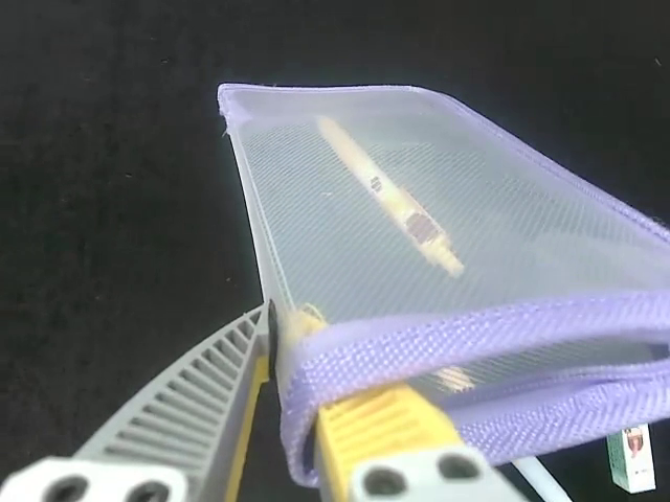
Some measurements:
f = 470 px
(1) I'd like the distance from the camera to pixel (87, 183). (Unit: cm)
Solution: 28.6 centimetres
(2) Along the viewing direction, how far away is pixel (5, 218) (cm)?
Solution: 27.3 centimetres
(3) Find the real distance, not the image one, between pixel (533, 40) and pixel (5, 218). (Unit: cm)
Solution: 39.7 centimetres
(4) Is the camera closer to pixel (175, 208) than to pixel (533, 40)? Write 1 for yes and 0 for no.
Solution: 1
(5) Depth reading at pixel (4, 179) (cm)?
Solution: 27.7 centimetres
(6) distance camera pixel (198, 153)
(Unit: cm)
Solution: 30.3 centimetres
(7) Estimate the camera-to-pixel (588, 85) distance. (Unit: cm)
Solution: 38.5 centimetres
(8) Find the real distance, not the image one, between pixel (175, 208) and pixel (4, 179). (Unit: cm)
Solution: 9.7 centimetres
